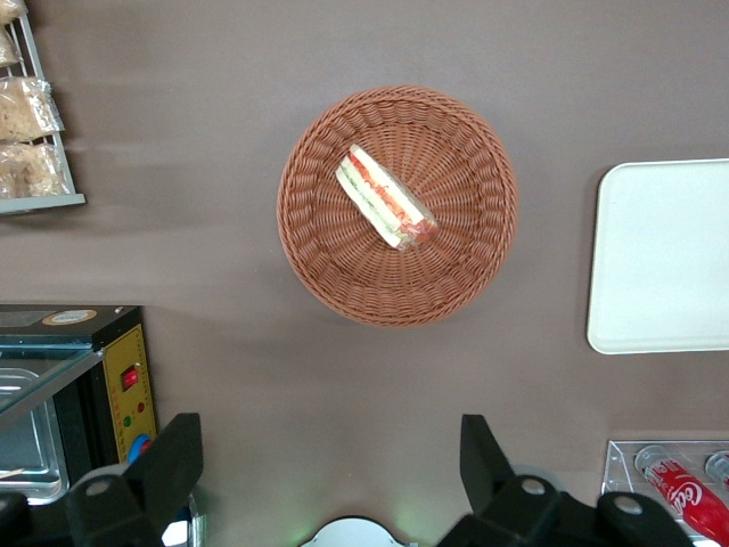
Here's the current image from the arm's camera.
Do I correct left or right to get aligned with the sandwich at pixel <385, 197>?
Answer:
right
